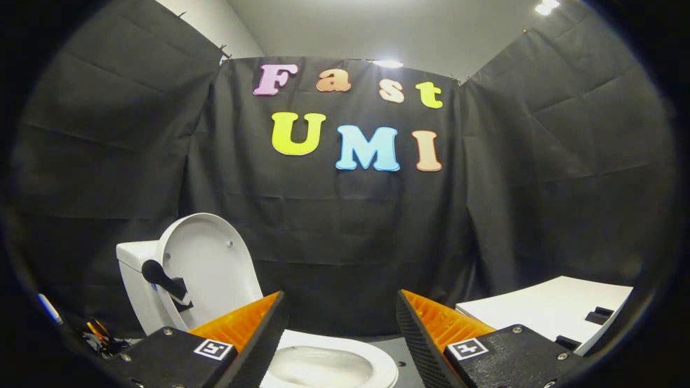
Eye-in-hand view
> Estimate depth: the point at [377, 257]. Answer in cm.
114.7cm
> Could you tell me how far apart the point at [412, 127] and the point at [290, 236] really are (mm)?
1054mm
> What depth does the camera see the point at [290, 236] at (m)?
1.138m
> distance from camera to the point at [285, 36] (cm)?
241.3cm
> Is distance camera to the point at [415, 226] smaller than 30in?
no
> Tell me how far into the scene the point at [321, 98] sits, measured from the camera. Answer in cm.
139.7cm
